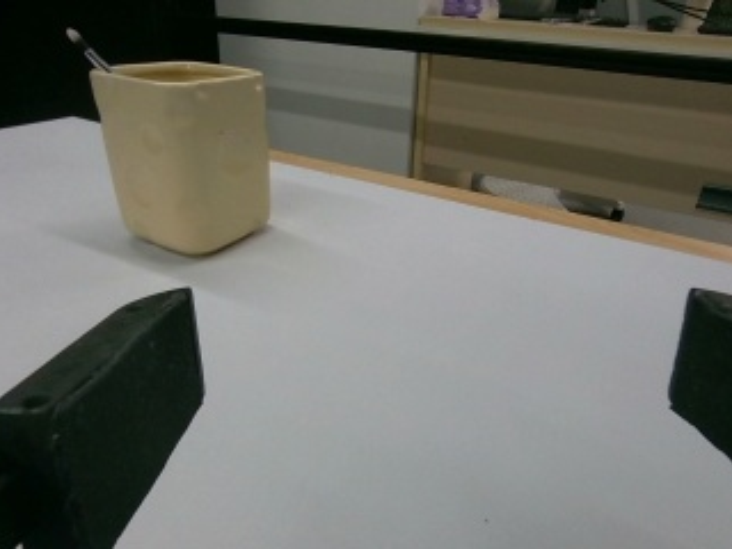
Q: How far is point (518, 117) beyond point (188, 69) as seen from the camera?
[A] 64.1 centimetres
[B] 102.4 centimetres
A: [B]
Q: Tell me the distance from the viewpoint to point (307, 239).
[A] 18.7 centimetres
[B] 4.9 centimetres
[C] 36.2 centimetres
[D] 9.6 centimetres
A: [C]
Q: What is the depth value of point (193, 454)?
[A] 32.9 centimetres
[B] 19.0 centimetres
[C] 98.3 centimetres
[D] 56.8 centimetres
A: [B]
